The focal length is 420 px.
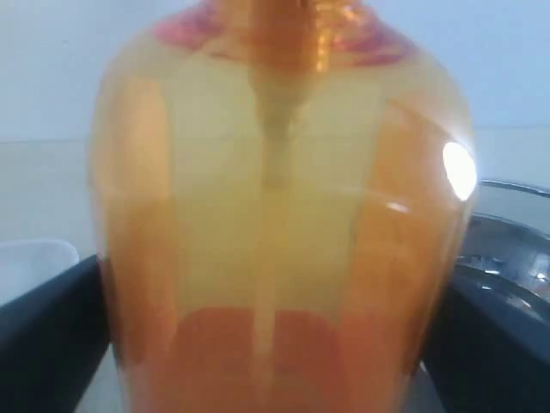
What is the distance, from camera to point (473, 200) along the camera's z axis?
303 mm

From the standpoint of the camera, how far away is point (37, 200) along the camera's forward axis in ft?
1.278

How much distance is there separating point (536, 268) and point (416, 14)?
0.346 metres

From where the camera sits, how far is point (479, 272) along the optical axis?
270 millimetres

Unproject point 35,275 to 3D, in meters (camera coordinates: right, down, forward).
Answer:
(-0.168, 0.063, 0.303)

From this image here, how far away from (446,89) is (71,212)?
46.0 centimetres

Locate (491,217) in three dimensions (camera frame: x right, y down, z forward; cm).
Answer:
(14.2, 2.0, 27.8)

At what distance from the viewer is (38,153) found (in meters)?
0.468

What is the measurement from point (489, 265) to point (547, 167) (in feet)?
0.998

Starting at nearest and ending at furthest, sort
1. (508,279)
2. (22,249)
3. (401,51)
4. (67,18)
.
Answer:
(508,279), (22,249), (67,18), (401,51)

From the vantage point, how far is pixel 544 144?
1.836 ft

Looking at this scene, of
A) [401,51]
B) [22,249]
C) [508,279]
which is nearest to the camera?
[508,279]

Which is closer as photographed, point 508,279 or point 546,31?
point 508,279

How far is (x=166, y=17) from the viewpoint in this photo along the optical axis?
0.444 m

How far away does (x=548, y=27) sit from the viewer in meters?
0.536

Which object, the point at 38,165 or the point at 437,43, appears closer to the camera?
the point at 38,165

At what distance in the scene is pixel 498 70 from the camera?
560mm

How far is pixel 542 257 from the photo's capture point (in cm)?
26.1

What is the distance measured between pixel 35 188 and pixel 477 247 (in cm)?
38.4

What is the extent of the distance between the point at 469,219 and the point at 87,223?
30.0cm

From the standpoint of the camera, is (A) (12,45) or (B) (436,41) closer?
(A) (12,45)

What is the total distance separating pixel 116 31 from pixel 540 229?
426mm

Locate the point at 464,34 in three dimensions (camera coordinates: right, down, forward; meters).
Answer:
(0.234, -0.186, 0.523)
